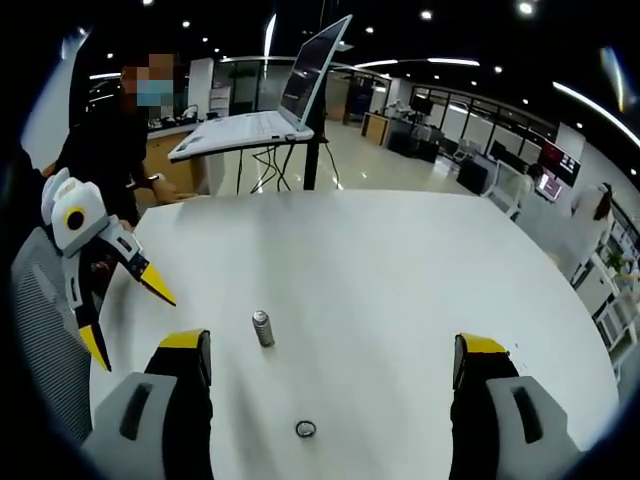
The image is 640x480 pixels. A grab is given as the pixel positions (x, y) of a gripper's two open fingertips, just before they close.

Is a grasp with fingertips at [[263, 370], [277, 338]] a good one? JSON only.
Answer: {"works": false, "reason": "finger_hits_object"}

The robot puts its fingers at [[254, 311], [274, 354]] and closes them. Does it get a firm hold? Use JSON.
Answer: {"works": true}

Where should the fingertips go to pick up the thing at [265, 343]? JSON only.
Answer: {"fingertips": [[246, 335], [282, 328]]}

